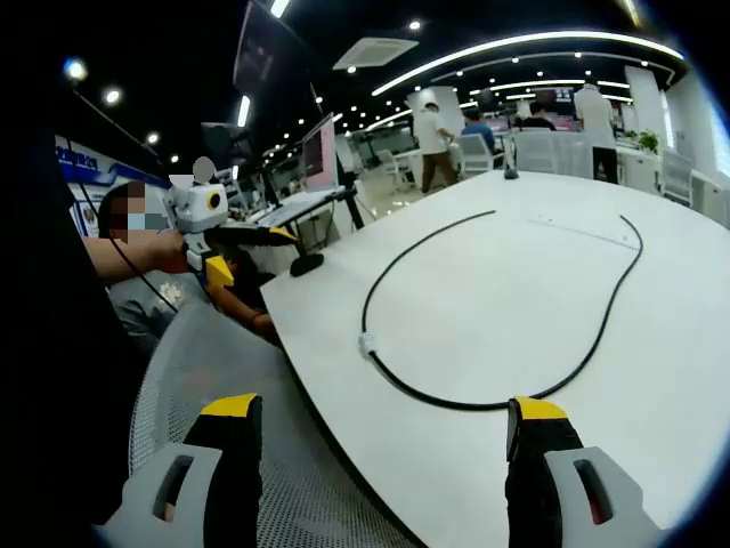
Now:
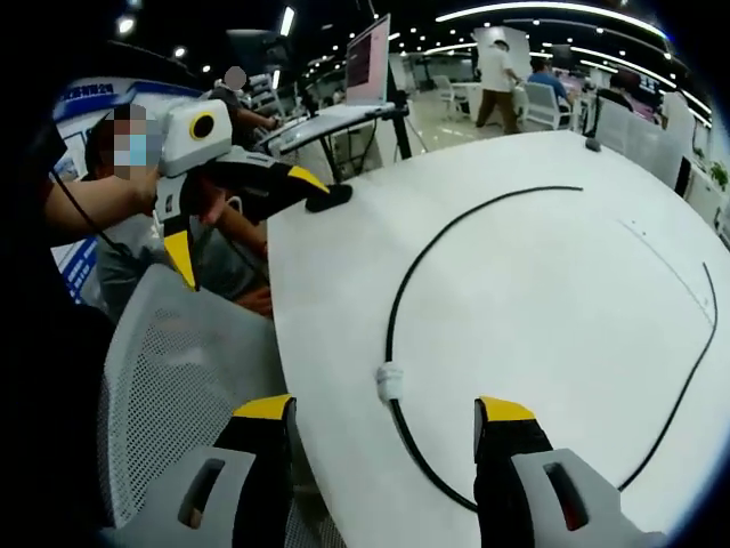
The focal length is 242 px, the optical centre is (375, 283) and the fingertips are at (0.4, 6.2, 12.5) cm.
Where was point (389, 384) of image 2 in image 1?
[366, 343]
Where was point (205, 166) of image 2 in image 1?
[213, 229]
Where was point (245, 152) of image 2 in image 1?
[236, 222]
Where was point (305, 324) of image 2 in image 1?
[305, 340]
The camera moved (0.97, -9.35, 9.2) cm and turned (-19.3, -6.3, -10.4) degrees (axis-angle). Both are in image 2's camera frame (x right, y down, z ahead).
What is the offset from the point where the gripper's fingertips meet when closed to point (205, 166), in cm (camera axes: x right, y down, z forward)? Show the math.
In image 1: (213, 229)
Lens distortion: too large to triangulate
Depth ≈ 17.7 cm
Right of the camera ≈ -17.0 cm
Down from the camera ≈ -11.7 cm
From the fingertips = (right, down, depth) - fingertips = (-17.0, -11.7, 17.7) - (0.4, 6.2, 12.5) = (-17.4, -17.9, 5.2) cm
Would the fingertips close on that exact spot? no
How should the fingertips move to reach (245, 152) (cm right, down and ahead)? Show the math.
In image 1: (236, 222)
Lens distortion: too large to triangulate
Depth ≈ 20.3 cm
Right of the camera ≈ -13.8 cm
Down from the camera ≈ -13.9 cm
From the fingertips = (right, down, depth) - fingertips = (-13.8, -13.9, 20.3) - (0.4, 6.2, 12.5) = (-14.2, -20.1, 7.8) cm
Would the fingertips close on that exact spot? no
